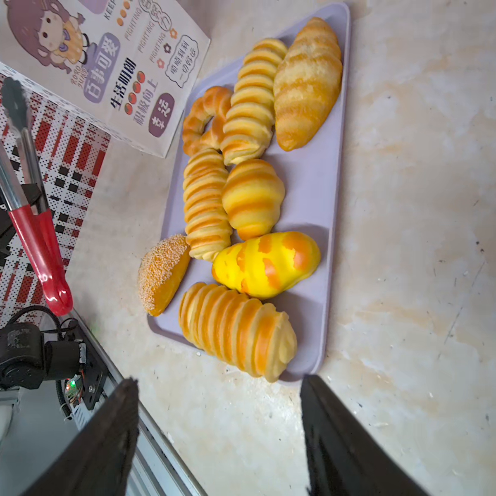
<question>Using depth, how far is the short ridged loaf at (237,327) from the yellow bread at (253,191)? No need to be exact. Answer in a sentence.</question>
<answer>They're about 125 mm apart.</answer>
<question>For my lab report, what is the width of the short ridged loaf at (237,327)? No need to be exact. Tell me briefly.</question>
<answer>Roughly 63 mm.</answer>
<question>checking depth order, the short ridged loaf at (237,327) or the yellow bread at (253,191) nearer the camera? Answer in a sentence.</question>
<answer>It's the short ridged loaf.</answer>
